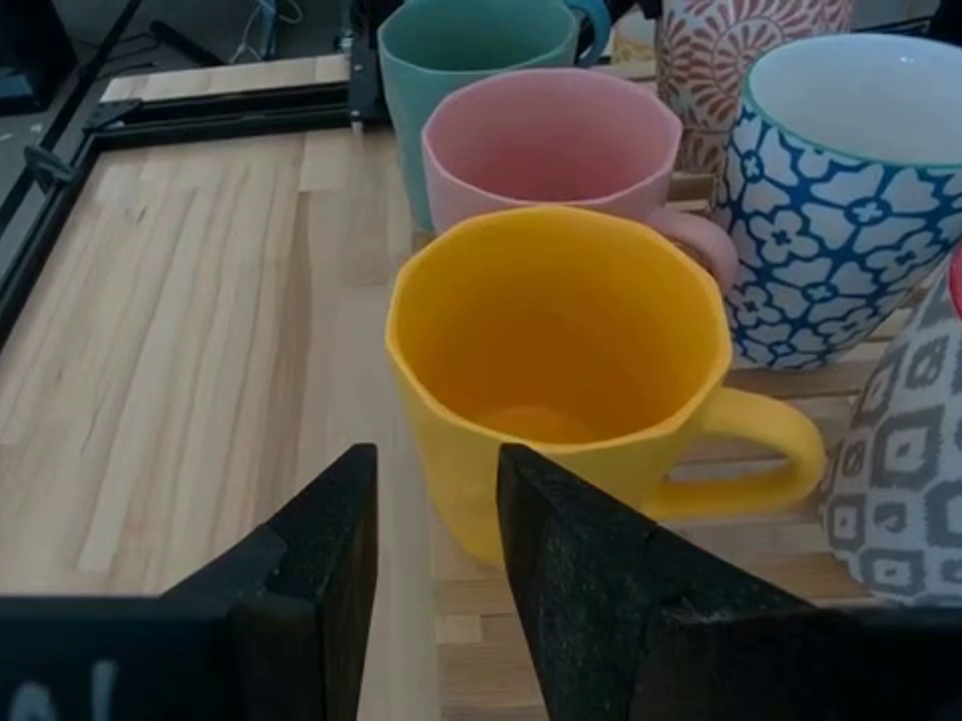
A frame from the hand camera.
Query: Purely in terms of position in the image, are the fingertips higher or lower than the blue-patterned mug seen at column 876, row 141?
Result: The fingertips are lower in the image.
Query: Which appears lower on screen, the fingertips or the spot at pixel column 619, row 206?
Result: In the image, the fingertips appear lower than the spot at pixel column 619, row 206.
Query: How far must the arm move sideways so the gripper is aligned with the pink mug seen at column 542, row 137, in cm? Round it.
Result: I'd say 5 cm to the right.
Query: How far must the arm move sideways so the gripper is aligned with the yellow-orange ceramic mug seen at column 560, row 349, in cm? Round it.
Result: I'd say 5 cm to the right.
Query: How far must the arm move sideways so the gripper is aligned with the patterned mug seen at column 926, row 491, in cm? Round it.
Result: I'd say 13 cm to the right.
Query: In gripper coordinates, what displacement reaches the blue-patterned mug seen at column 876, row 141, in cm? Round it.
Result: The gripper should go 16 cm to the right, 5 cm up and 14 cm forward.
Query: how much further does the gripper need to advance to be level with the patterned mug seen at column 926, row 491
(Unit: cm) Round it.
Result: Roughly 5 cm.
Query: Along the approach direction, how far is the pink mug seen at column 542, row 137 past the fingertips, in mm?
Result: Estimated 178 mm.
